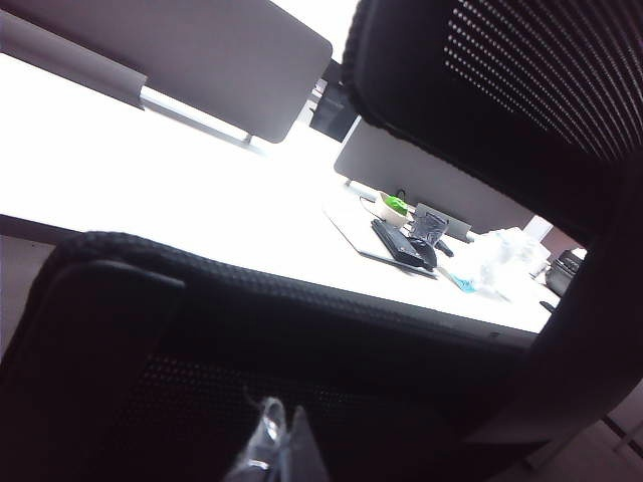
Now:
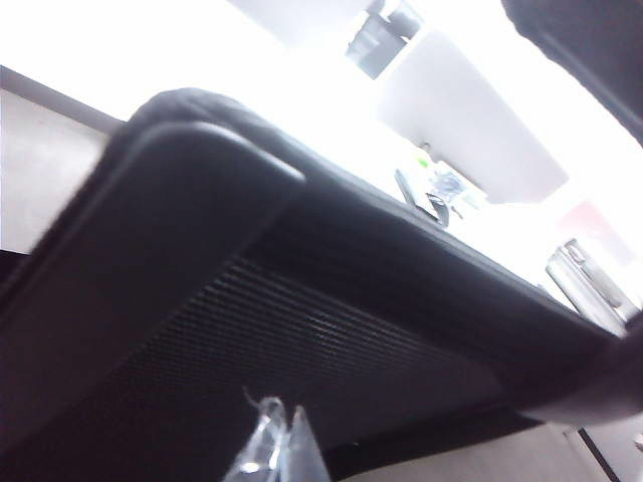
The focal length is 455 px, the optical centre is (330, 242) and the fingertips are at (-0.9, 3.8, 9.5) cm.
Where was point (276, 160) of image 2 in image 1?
[159, 275]
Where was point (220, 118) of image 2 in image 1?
[110, 254]
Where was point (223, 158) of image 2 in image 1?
[116, 284]
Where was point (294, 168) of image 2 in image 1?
[175, 278]
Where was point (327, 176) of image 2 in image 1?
[206, 278]
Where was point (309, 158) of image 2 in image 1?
[189, 267]
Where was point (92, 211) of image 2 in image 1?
[28, 344]
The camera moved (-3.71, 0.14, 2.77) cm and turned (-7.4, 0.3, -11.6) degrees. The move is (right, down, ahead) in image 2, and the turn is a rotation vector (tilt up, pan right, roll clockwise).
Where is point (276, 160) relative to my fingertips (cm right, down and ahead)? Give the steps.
In image 1: (159, 275)
Lens distortion: small
With the camera's turn undone = (159, 275) rotated by (7.4, -0.3, 11.6) degrees = (158, 181)
Disparity in x = 158 - 276 = -118 px
Pixels from centre = 158 - 330 = -172 px
Depth = (focal length · move right - pixels from centre · move ahead) / disparity = (455 · (-3.71) - (-172) · 2.77) / (-118) = (-1688.05 - (-476.44)) / (-118) = -1211.61 / (-118) = 10.3 cm
Right of the camera = (x - centre x) · depth / focal length = (276 - 330) · 10.3 / 455 = -1.2 cm
Down from the camera = (y - centre y) · depth / focal length = (160 - 242) · 10.3 / 455 = -1.9 cm
From the fingertips = (right, down, depth) - fingertips = (-1.2, -1.9, 10.3) - (-0.9, 3.8, 9.5) = (-0.3, -5.7, 0.8) cm
Between the fingers? no
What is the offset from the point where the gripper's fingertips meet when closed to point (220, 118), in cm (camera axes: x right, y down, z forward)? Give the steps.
In image 1: (110, 254)
Lens distortion: small
With the camera's turn undone = (110, 254) rotated by (7.4, -0.3, 11.6) degrees = (113, 150)
Disparity in x = 113 - 220 = -107 px
Pixels from centre = 113 - 330 = -217 px
Depth = (focal length · move right - pixels from centre · move ahead) / disparity = (455 · (-3.71) - (-217) · 2.77) / (-107) = (-1688.05 - (-601.09)) / (-107) = -1086.96 / (-107) = 10.2 cm
Right of the camera = (x - centre x) · depth / focal length = (220 - 330) · 10.2 / 455 = -2.5 cm
Down from the camera = (y - centre y) · depth / focal length = (118 - 242) · 10.2 / 455 = -2.8 cm
From the fingertips = (right, down, depth) - fingertips = (-2.5, -2.8, 10.2) - (-0.9, 3.8, 9.5) = (-1.6, -6.6, 0.7) cm
Between the fingers? no
